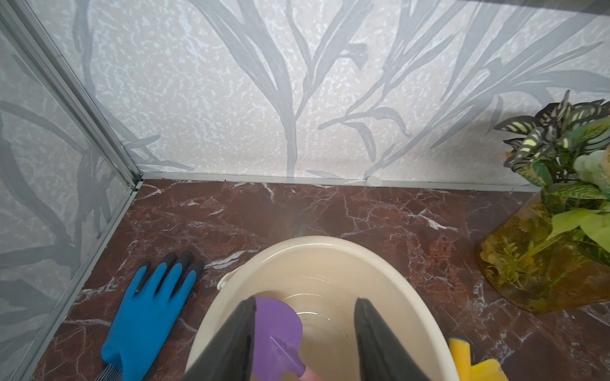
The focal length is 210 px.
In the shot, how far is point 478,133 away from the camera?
49.0cm

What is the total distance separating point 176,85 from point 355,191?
16.74 inches

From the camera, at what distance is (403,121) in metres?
0.464

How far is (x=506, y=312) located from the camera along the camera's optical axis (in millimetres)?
381

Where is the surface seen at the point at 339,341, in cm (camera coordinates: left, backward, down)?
(-5.5, -32.5, 21.7)

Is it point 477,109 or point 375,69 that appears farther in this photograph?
point 477,109

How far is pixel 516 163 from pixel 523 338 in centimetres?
28.7

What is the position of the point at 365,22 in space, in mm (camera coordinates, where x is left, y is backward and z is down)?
(-97, -334, -245)

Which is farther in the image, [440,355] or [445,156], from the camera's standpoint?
[445,156]

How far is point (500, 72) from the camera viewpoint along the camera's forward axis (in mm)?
397

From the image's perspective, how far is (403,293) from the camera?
209 mm

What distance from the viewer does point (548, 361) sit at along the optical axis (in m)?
0.340

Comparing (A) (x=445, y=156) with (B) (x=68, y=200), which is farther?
(A) (x=445, y=156)

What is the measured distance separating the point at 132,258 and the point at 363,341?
45.8 centimetres

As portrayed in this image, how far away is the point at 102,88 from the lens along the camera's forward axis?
38.7cm

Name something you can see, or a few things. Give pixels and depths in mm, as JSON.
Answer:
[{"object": "blue glove", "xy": [148, 313], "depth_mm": 310}, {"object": "purple trowel", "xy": [277, 330], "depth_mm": 247}, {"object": "cream bucket", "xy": [328, 242], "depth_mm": 235}]

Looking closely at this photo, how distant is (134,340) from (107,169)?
364mm

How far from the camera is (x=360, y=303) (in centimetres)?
8.8
